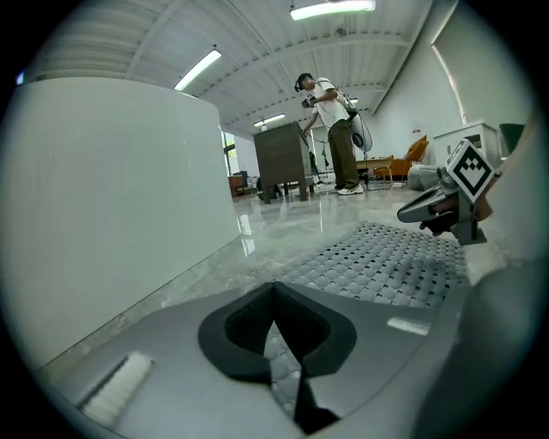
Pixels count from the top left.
Estimate the distance that separates the bath mat seen at x=386, y=261 and pixel x=385, y=242. Measure in cm. 10.1cm
What's the camera's distance to pixel x=164, y=294? Measure in cm. 22.6cm
Estimate the camera's range to the bath mat seen at x=386, y=261. Measure in cm. 22.8cm
How far is pixel x=359, y=237 from where the picture was taken? Measure in cm. 35.3cm
what is distance of pixel x=296, y=102 to the camera
Measure in cm. 342.7cm
Depth of pixel x=184, y=140 from the viewer? Measure in cm. 30.3cm
Please report the distance between the lens and pixel x=244, y=280. Measure in cm. 26.7cm
